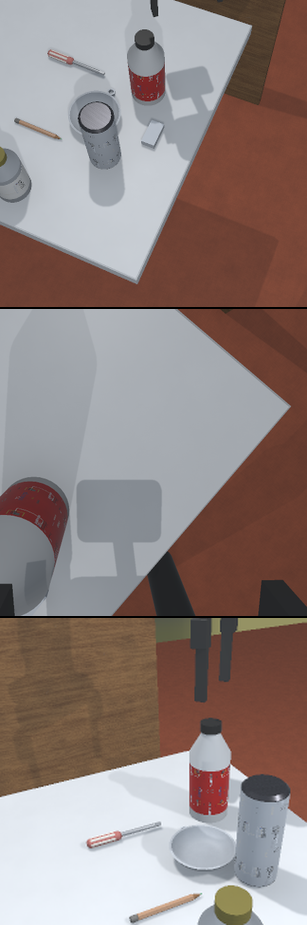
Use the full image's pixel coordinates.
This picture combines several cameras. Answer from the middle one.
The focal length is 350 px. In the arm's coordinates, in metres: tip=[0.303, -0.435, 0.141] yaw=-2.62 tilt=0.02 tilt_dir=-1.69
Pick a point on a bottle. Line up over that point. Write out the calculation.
Bottle: pixel (9, 548)
Going straight down, the gripper lands at: (118, 480)
Error right in the picture ≈ -0.062 m
Error up in the picture ≈ -0.004 m
Picture right, in the arm's axes = (cos(yaw), sin(yaw)) = (cos(-2.62), sin(-2.62)) = (-0.867, -0.498)
Picture up, in the arm's axes = (-sin(yaw), cos(yaw)) = (0.498, -0.867)
Move = error right * picture right + error up * picture up = -0.062 * (-0.867, -0.498) + (-0.004) * (0.498, -0.867) = (0.052, 0.034) m
New position = tip + move = (0.303, -0.435) + (0.052, 0.034) = (0.355, -0.401) m
Distance to move = sqrt(0.052^2 + 0.034^2) = 0.062 m
Already lined up (within 0.02 m)? 0.062 >= 0.02, so no
